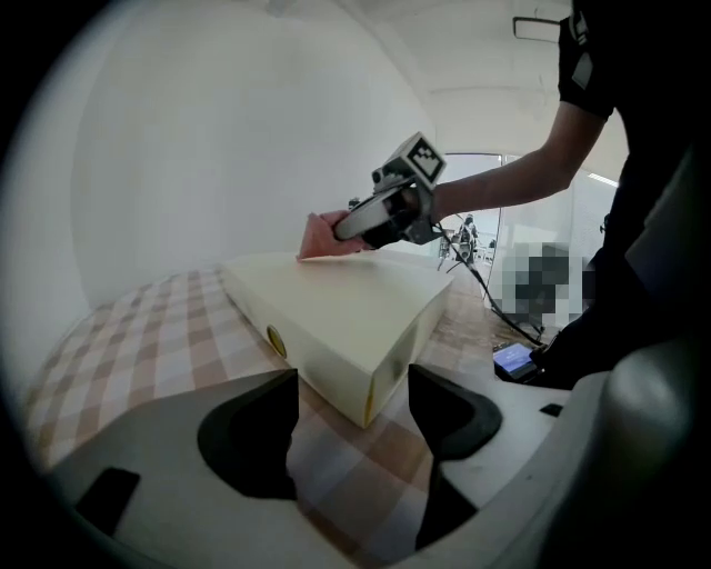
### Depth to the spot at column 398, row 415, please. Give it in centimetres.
10.3 cm

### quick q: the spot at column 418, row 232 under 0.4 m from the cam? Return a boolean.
true

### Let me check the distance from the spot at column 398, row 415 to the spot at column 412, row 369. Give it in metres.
0.054 m

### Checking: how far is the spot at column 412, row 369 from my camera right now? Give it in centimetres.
8.2 cm

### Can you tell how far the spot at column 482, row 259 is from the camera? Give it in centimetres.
237.2 cm

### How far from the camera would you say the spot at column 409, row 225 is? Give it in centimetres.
23.8 cm

